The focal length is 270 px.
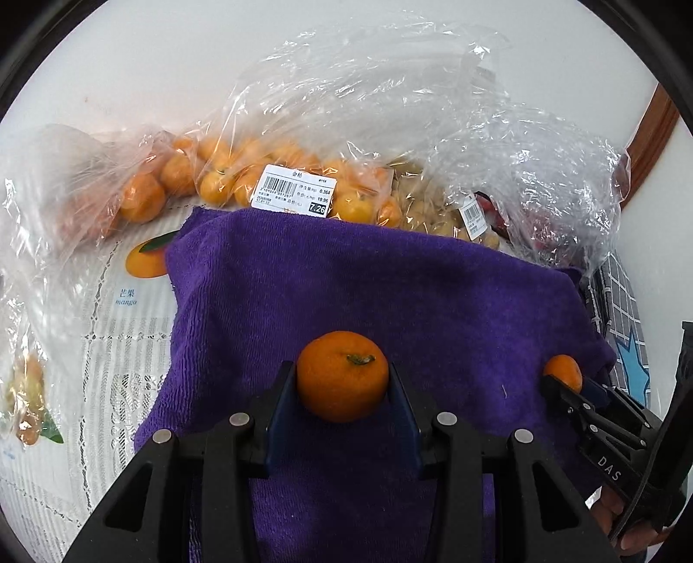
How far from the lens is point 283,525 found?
0.292 ft

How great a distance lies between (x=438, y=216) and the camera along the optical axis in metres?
0.20

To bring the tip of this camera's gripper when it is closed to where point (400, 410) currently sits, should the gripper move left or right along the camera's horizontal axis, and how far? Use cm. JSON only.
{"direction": "right", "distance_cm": 2.1}

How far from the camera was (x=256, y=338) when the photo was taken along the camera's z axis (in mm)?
132

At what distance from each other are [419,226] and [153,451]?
0.715 ft

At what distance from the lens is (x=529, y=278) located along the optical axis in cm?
20.0

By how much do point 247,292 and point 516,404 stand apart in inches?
7.65

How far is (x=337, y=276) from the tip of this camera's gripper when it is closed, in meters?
0.06

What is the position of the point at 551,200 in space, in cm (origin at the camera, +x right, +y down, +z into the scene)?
(23.2, -11.1, 21.5)

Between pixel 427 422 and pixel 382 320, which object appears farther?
pixel 382 320

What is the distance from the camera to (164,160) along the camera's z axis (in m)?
0.17

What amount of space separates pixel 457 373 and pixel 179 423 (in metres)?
0.16

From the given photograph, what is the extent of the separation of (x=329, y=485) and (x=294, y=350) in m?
0.07

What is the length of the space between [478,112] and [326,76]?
0.15 meters

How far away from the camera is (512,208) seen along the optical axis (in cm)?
21.8

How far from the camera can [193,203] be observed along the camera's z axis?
0.18 m

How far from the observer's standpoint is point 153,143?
144 mm

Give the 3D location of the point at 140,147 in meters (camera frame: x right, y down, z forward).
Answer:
(-0.158, -0.119, 0.136)

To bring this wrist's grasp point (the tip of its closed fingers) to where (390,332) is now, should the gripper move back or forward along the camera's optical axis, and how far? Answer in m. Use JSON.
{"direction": "forward", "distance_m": 0.030}

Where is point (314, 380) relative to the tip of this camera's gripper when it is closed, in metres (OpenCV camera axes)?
(-0.012, -0.002, -0.024)

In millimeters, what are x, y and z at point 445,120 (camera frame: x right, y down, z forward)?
(98, -172, 199)

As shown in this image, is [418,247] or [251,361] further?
[418,247]

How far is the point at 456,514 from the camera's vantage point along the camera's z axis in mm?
40

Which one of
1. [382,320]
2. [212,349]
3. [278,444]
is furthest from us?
[382,320]

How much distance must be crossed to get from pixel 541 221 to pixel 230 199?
0.32 m

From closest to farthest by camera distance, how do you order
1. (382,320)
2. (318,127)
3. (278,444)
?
(278,444), (382,320), (318,127)

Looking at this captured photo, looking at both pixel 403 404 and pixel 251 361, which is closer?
pixel 403 404
